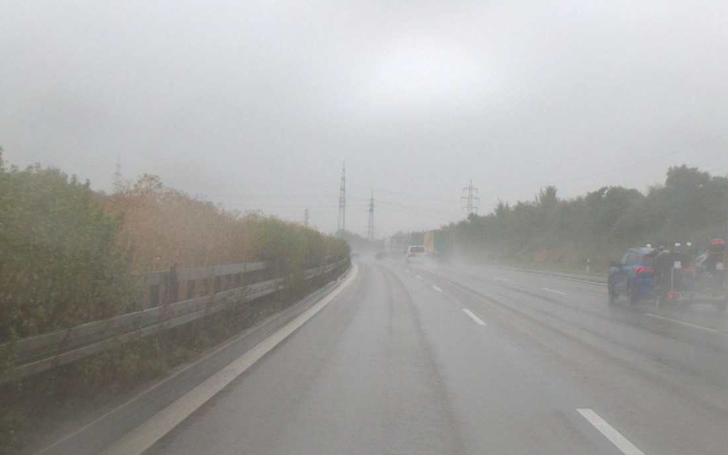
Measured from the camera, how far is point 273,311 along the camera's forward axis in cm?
2357

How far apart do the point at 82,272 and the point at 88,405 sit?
3.62 feet

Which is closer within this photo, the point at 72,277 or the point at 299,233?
the point at 72,277

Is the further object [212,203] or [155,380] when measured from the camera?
[212,203]

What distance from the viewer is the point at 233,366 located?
14.0 metres

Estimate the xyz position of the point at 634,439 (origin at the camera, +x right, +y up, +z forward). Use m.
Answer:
(2.17, -1.63, 8.51)

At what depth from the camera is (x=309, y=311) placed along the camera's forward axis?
26233mm

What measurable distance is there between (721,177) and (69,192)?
43692mm

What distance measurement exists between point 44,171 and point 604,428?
5.45m

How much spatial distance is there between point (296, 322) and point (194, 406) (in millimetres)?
11928

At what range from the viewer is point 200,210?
19.4 meters

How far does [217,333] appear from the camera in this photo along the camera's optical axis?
677 inches

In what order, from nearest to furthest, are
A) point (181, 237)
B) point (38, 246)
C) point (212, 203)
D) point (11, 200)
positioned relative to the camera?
point (38, 246)
point (11, 200)
point (181, 237)
point (212, 203)

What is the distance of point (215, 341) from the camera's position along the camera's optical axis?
15822mm

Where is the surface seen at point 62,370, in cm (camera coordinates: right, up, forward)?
(-258, -117, 935)

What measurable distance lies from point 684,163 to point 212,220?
3437cm

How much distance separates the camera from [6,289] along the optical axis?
7.84 meters

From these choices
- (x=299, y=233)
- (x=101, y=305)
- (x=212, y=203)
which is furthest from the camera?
(x=299, y=233)

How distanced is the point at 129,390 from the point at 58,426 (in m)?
2.35

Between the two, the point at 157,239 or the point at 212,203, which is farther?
the point at 212,203

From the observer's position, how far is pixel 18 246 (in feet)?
26.3

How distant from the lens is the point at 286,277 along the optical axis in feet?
90.7

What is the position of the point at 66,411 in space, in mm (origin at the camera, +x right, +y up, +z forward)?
(-2468, -1460, 9072)
